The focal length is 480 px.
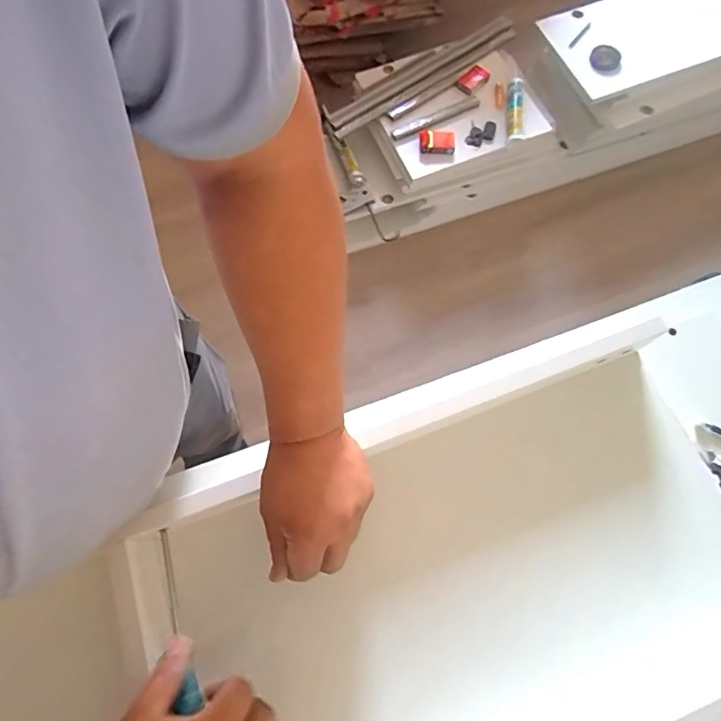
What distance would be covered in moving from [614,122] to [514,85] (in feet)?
1.121

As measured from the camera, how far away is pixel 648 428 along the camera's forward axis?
52.0cm

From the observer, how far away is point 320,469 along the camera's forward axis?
391mm

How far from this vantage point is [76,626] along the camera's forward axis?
588 millimetres

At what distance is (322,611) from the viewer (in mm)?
528

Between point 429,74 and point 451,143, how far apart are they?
0.864 ft

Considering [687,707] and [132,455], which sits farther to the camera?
[687,707]

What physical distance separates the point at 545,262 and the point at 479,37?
0.798 m

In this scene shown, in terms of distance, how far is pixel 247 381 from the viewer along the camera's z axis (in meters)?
1.188

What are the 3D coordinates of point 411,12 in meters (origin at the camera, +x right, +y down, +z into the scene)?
(0.177, -1.217, 1.683)

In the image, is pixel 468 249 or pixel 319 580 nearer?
pixel 319 580

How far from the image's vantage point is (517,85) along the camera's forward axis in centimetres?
144.3

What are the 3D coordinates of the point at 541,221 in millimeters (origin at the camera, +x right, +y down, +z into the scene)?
(650, -500, 1728)

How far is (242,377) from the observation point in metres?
1.189

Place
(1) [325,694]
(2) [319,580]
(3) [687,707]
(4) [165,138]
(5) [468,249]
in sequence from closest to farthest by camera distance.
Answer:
(4) [165,138], (3) [687,707], (1) [325,694], (2) [319,580], (5) [468,249]

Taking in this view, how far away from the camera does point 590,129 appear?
1.525 metres

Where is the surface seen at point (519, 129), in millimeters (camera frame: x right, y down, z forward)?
(462, -672, 1403)

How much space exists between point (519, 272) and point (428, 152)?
56.7cm

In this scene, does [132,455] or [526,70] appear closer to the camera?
[132,455]

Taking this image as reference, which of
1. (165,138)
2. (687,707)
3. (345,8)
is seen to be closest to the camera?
(165,138)

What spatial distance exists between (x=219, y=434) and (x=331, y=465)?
39.4 cm

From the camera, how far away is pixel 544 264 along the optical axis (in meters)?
1.706

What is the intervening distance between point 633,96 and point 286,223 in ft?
5.372
